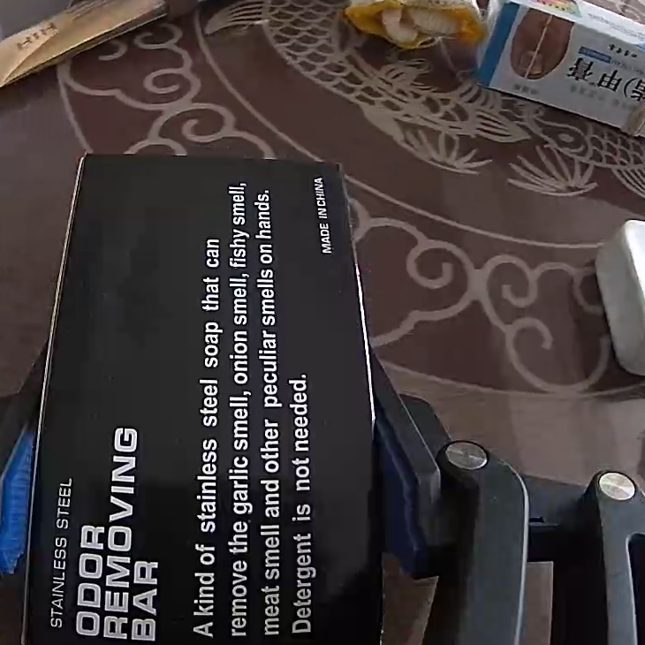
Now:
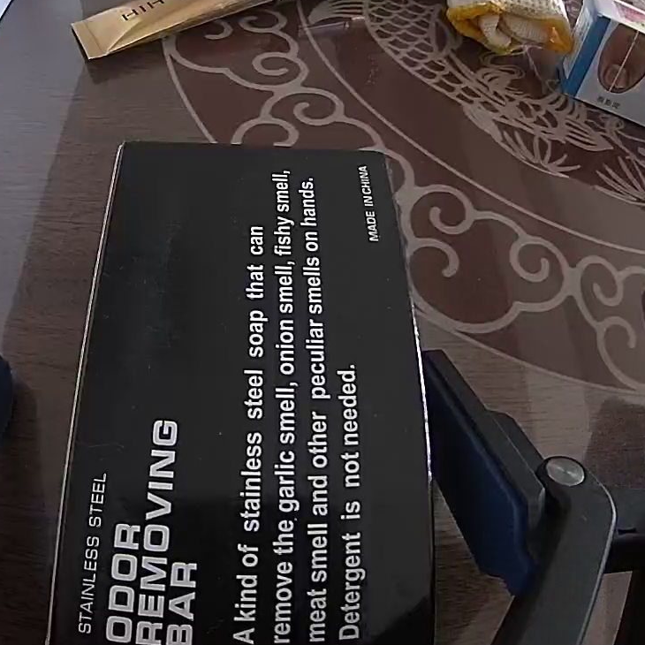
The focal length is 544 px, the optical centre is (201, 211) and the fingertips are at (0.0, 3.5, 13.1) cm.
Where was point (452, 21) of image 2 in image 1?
[352, 19]
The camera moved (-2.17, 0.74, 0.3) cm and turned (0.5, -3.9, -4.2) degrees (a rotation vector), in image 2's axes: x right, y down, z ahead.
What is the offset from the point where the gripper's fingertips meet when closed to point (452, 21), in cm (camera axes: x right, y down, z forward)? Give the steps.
In image 1: (352, 19)
Lens distortion: too large to triangulate
Estimated depth ≈ 18.4 cm
Right of the camera ≈ 9.7 cm
Down from the camera ≈ -7.3 cm
Offset = (right, down, depth) - fingertips = (9.7, -7.3, 18.4) - (0.0, 3.5, 13.1) = (9.7, -10.8, 5.3) cm
Between the fingers? no
